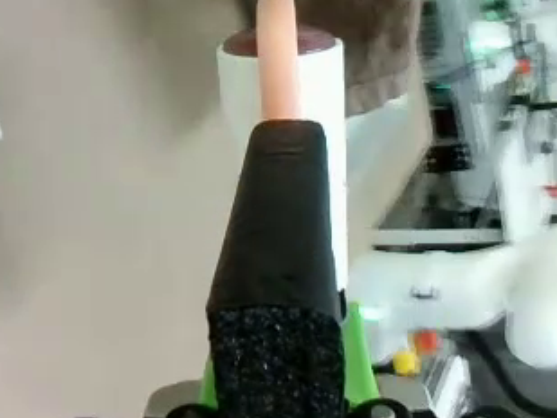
If you stretched a string from the point at [49, 395] straight to the point at [35, 76], how long would it be? (in centimeters)
Answer:
I'd say 20.1 centimeters.
Which has the larger depth value, the point at [548, 89] or the point at [49, 395]?
Answer:
That would be the point at [548, 89].
Is the point at [294, 323] at less than 6 centimeters from the camera?
Answer:
no
Determine whether the point at [143, 181] is positioned at a distance of less than 100 centimeters from the camera.
Answer:
yes
Tell me the distance from the camera to the point at [80, 182]. (in centimeters)
Answer:
It's about 41.0 centimeters away.
Between the point at [294, 323] and the point at [548, 89], what's the distance? (in centimeters)
Answer:
Looks like 269.8 centimeters.
Tell me the distance from the viewpoint to the point at [202, 170]. (in centimeters)
Answer:
51.9 centimeters or so.
